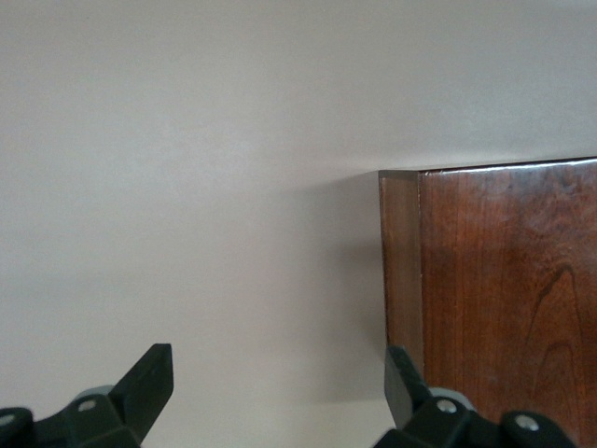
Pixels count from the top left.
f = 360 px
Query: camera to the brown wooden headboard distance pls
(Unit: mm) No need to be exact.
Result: 393
